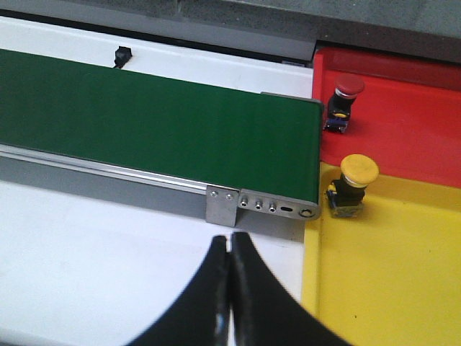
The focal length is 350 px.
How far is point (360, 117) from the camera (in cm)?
52.4
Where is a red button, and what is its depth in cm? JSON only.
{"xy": [349, 84], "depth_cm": 44.8}
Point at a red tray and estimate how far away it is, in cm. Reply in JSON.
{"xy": [405, 122], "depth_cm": 52.2}
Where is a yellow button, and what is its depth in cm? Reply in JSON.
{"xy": [361, 171], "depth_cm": 36.1}
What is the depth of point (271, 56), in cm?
60.9
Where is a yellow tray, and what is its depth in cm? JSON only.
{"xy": [382, 275], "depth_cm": 36.9}
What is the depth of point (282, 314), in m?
0.070
